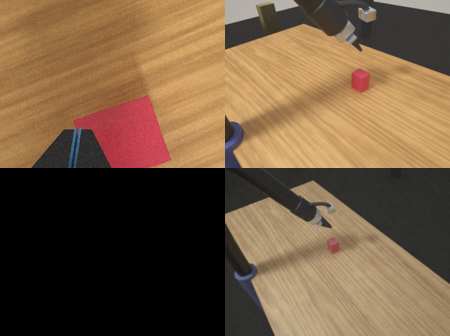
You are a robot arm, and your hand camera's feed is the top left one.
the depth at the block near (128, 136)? 156 millimeters
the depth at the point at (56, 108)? 218 millimeters
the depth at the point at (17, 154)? 214 millimeters
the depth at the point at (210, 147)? 209 millimeters
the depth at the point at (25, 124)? 217 millimeters
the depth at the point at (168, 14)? 224 millimeters
